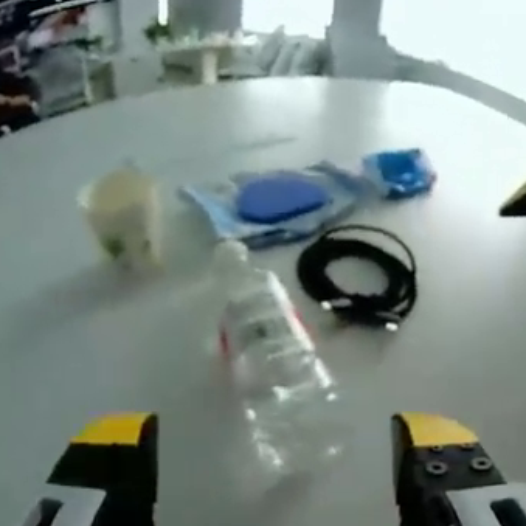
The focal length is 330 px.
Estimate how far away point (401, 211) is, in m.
0.395
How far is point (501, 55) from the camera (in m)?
1.435
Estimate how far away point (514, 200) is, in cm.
19.6
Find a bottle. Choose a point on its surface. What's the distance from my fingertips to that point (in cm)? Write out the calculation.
Where the fingertips would meet: pixel (265, 406), depth ≈ 12.4 cm
Bottle: pixel (284, 384), depth ≈ 17.6 cm
Forward = object depth - fingertip depth = 17.6 - 12.4 = 5.2 cm
Right of the fingertips ≈ 1.0 cm
Down from the fingertips ≈ 0.7 cm
Total distance = sqrt(forward^2 + right^2 + down^2) = sqrt(5.2^2 + 1.0^2 + 0.7^2) = 5.3 cm
